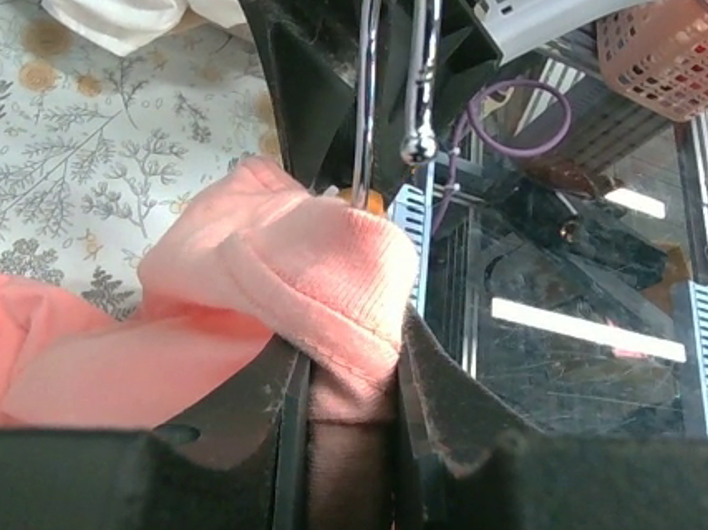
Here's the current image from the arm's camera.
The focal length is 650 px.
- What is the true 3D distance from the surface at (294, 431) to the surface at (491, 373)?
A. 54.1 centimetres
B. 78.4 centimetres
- A.
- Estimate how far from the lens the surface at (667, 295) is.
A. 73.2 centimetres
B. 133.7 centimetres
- A.
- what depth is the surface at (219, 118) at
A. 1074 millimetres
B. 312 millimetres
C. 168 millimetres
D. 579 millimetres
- D.
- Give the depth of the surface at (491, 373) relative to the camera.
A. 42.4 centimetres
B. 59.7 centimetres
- B.
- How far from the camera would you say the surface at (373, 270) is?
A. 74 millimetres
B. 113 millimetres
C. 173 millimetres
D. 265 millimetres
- B.
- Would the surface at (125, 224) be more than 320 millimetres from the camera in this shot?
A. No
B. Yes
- B.
